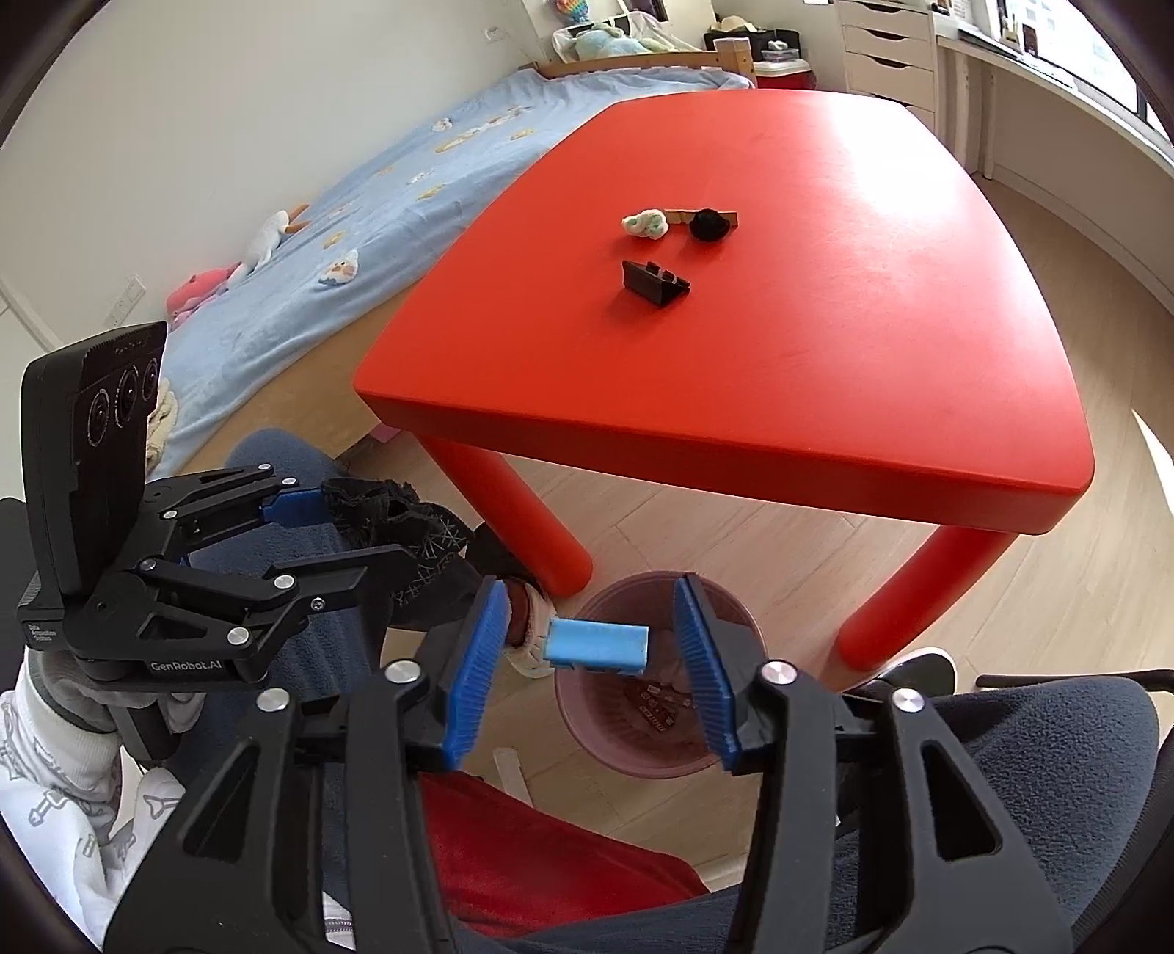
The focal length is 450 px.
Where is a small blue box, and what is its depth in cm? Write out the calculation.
Location: (577, 643)
Edge pixels: (546, 641), (647, 651)
Size in pixels = sqrt((647 - 546)**2 + (651 - 641)**2) = 101 px
True size ~ 2.8 cm
Depth = focal length * true size / size in pixels = 450 * 2.8 / 101 = 12.5 cm
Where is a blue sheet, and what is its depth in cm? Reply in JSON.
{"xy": [495, 140], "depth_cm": 91.6}
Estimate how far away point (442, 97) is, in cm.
126.6
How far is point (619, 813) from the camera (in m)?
0.495
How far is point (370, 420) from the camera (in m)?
0.825
